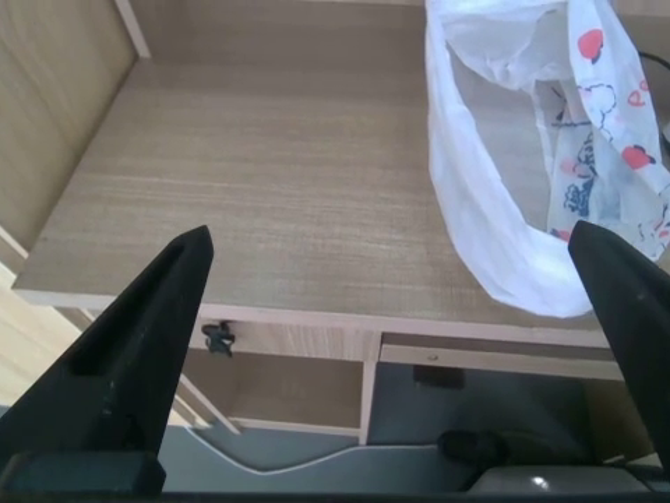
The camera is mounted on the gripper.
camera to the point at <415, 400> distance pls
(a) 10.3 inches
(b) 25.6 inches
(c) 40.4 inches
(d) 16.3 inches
c
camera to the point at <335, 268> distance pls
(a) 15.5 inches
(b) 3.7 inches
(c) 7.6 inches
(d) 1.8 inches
a
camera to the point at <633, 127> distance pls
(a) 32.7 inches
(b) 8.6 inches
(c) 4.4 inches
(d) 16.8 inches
d
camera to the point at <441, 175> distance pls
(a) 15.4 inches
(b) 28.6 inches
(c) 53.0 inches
a
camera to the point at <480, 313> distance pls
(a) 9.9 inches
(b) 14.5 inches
b
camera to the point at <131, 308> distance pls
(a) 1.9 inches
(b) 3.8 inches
b
